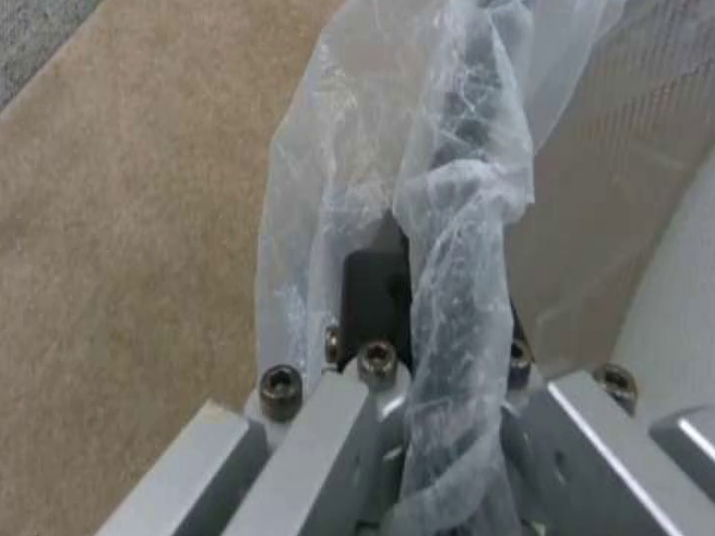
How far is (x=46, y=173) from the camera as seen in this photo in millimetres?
422

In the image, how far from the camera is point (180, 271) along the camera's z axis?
402 mm

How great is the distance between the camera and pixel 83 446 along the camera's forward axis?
0.35m

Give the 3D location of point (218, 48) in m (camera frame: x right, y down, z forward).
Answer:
(-0.145, -0.172, 0.498)

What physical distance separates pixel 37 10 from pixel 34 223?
0.675 feet

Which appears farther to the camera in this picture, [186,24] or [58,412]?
[186,24]

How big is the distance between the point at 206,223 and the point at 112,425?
14.1 centimetres

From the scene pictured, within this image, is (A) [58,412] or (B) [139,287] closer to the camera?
(A) [58,412]

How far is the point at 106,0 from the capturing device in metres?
0.51

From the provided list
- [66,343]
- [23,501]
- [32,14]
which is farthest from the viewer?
[32,14]

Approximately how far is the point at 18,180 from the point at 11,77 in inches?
3.95

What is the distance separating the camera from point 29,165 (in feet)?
1.38

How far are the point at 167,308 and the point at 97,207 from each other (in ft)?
0.33

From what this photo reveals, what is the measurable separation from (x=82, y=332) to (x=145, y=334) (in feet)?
0.15

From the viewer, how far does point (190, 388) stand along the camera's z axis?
1.210ft

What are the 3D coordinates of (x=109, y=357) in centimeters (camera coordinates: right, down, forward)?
(-18.9, 5.1, 37.0)

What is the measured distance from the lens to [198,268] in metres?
0.41

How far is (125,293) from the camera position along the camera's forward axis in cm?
39.0

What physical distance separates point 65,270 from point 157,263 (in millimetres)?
71

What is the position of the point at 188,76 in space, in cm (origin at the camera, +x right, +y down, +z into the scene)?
(-16.9, -14.5, 48.0)

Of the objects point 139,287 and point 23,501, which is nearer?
point 23,501

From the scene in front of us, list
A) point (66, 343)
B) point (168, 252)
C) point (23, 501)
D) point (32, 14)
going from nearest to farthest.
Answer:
1. point (23, 501)
2. point (66, 343)
3. point (168, 252)
4. point (32, 14)

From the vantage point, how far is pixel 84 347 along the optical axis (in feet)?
1.22
